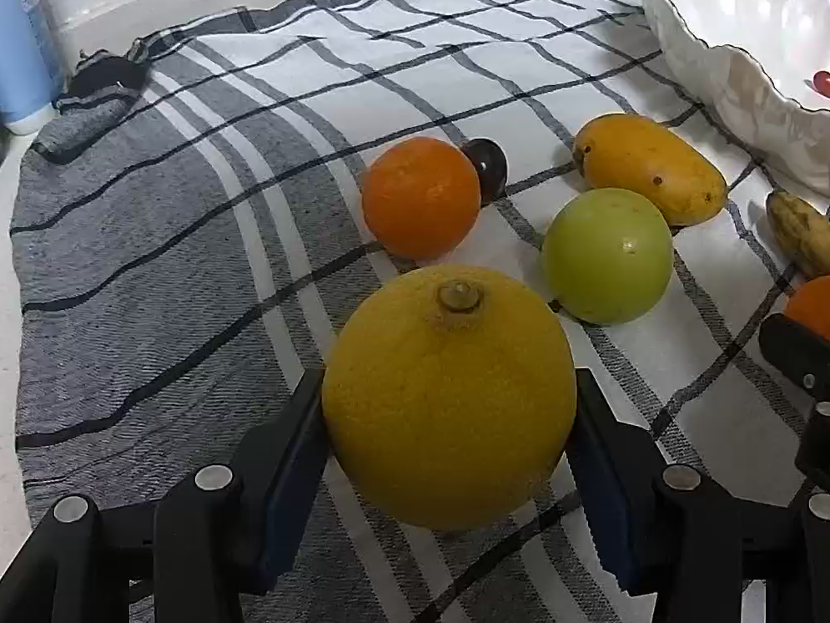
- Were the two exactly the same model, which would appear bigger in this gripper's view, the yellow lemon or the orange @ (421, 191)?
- the yellow lemon
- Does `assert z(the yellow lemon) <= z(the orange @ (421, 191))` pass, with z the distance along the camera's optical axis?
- yes
